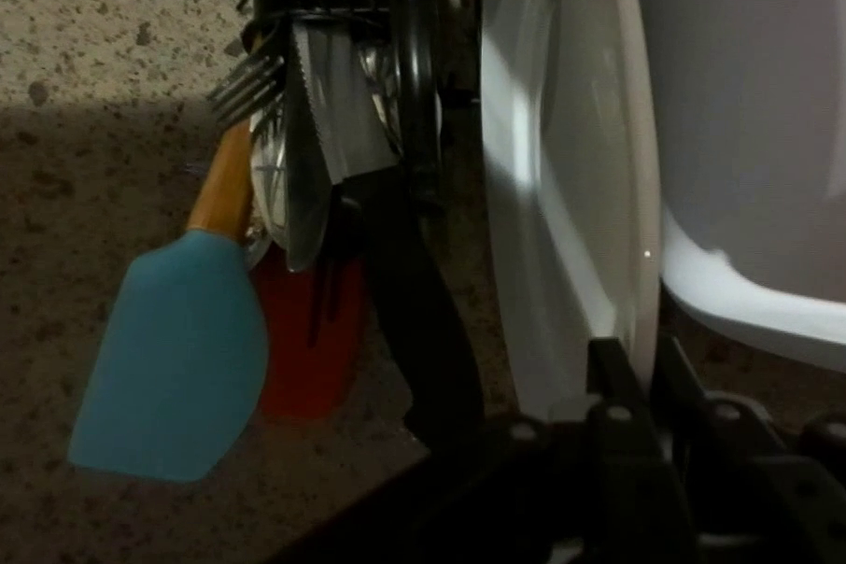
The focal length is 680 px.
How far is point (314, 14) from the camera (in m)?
0.31
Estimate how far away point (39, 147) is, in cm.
37.4
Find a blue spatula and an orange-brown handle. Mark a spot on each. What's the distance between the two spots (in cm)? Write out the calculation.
Blue spatula: pixel (183, 355), depth ≈ 25.6 cm
Orange-brown handle: pixel (220, 212), depth ≈ 28.3 cm
Offset across the image ≈ 5.7 cm
Depth offset = 28.3 - 25.6 = 2.7 cm
Total distance = √(offset across the image² + depth offset²) = √(5.7² + 2.7²) = 6.3 cm
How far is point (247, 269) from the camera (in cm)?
28.6
